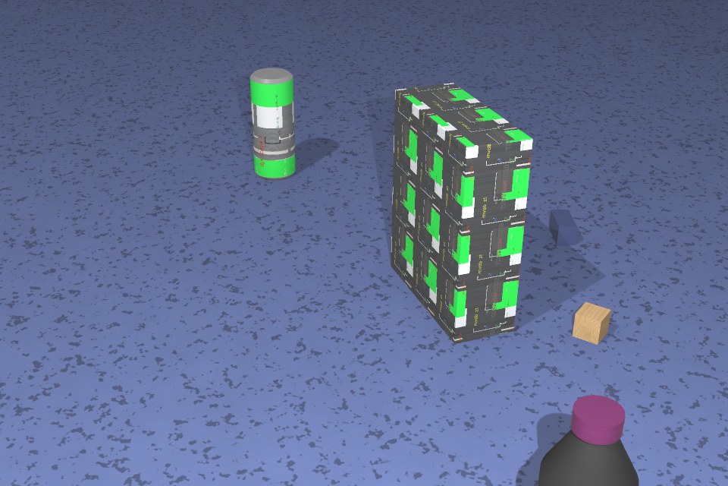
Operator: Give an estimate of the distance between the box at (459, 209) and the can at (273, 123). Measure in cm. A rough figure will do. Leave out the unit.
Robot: 41
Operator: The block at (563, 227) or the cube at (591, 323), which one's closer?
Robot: cube
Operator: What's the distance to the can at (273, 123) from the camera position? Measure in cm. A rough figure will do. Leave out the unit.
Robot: 118
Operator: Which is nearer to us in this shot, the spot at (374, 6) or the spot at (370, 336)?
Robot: spot at (370, 336)
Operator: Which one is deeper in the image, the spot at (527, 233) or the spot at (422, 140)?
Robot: spot at (527, 233)
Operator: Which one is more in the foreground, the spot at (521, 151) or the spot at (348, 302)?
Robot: spot at (521, 151)
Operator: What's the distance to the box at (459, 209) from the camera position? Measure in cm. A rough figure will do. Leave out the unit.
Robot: 84
